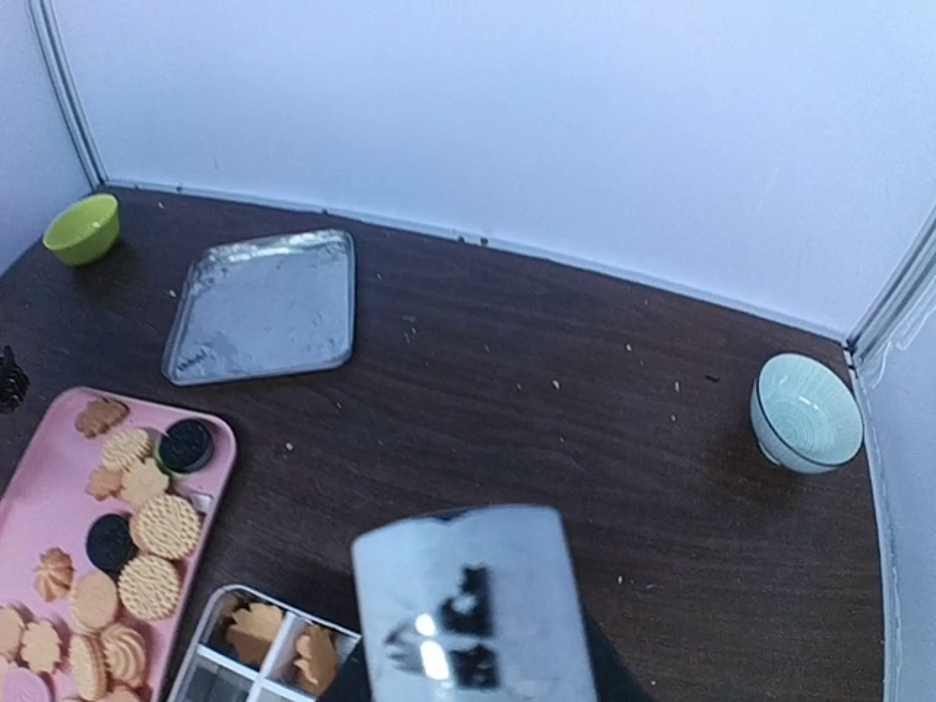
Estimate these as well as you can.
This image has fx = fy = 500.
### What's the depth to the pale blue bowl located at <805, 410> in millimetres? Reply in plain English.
The distance from the camera to the pale blue bowl located at <805, 410> is 380 mm.

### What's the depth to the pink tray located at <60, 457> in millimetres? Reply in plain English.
The distance from the camera to the pink tray located at <60, 457> is 327 mm.

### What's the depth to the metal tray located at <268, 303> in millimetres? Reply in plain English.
The distance from the camera to the metal tray located at <268, 303> is 461 mm.

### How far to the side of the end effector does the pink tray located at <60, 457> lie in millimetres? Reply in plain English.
The side offset from the fingertips to the pink tray located at <60, 457> works out to 372 mm left.

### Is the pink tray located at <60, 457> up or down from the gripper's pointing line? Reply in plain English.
In the tool frame, the vertical direction toward the pink tray located at <60, 457> is down.

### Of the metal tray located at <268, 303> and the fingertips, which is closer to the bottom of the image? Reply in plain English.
The fingertips are nearer the bottom of the image than the metal tray located at <268, 303>.

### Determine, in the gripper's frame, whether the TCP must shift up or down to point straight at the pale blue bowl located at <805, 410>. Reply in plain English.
In the gripper's frame, the vertical direction toward the pale blue bowl located at <805, 410> is down.

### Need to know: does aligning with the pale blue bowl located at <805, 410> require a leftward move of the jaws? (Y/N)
N

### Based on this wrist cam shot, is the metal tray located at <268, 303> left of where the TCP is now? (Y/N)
Y

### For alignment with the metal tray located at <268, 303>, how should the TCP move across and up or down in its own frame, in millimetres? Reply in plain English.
The sideways and vertical offset from the gripper's axis to the metal tray located at <268, 303> is 208 mm left and 58 mm down.

